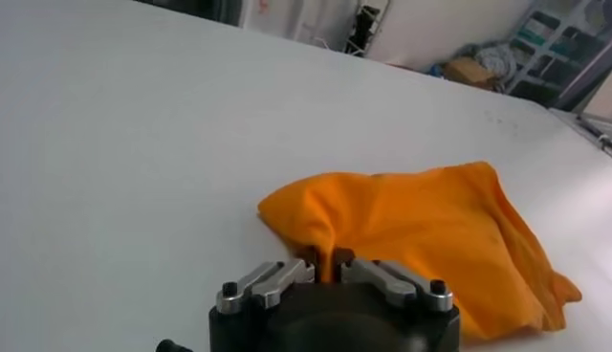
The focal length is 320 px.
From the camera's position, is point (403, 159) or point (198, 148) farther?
point (403, 159)

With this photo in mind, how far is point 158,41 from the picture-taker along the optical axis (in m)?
0.390

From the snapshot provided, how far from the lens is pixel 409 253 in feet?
0.846

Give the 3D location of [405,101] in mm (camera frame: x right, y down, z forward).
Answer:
(166, -131, 536)

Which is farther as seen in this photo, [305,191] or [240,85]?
[240,85]

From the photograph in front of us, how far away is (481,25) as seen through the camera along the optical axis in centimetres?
224.8

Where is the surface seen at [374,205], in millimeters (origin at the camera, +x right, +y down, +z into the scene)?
(56, 22, 270)

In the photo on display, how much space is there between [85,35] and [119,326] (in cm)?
33.0

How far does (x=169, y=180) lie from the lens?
0.243 metres

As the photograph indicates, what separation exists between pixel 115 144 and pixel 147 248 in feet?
0.333

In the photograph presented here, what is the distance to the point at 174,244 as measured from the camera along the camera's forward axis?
0.207m

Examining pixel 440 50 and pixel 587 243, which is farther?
pixel 440 50

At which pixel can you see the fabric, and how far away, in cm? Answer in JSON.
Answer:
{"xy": [421, 225], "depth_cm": 26.2}

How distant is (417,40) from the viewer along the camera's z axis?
7.197ft

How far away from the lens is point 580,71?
7.855ft

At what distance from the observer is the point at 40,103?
253mm

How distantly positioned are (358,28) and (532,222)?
175.1 cm

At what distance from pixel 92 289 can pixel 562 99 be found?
3247mm
